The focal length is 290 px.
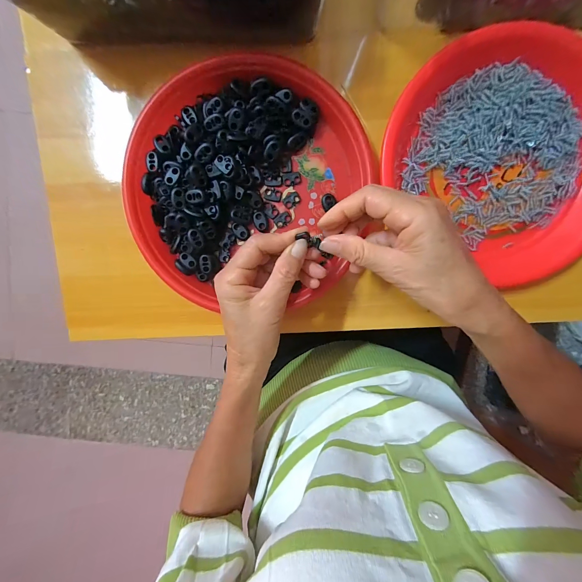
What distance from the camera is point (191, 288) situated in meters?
0.301

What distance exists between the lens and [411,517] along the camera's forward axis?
0.184 meters

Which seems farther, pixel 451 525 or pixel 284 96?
pixel 284 96

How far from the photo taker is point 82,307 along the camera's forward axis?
34.8cm

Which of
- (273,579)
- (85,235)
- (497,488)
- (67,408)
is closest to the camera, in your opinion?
(273,579)

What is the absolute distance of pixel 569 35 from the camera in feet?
0.845

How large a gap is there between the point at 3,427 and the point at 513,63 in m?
1.465

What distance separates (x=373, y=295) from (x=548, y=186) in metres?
0.205

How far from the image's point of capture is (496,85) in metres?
0.272

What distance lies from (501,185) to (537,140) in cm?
5.1

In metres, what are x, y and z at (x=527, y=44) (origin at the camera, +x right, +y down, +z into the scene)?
(0.220, -0.230, 0.266)

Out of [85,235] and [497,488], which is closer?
[497,488]

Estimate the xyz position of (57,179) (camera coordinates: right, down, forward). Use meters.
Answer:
(-0.265, -0.127, 0.325)

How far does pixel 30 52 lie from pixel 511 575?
0.575 meters

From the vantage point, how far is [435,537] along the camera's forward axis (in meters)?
0.171

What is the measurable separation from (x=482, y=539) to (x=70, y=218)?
1.535 feet

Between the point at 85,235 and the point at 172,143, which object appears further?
the point at 85,235

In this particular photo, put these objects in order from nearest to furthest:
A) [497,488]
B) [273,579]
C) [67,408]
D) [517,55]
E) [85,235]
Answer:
[273,579] < [497,488] < [517,55] < [85,235] < [67,408]

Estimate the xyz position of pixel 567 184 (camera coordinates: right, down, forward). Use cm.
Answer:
(28.0, -10.8, 28.9)

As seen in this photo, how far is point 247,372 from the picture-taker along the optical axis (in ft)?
0.792

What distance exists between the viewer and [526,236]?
30.3 cm

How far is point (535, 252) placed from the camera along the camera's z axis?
301mm

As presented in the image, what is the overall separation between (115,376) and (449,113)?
1030 millimetres
